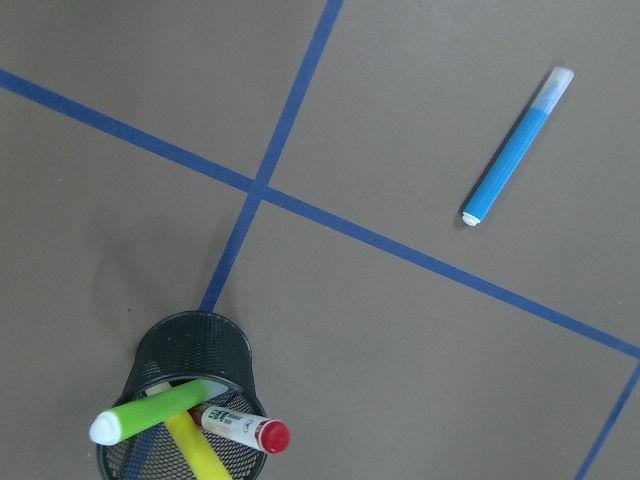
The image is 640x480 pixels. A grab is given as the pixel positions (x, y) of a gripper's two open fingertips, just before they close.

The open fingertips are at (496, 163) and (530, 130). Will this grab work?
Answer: No

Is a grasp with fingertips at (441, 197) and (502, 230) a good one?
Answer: No

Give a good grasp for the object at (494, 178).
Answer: [[496, 133], [529, 159]]

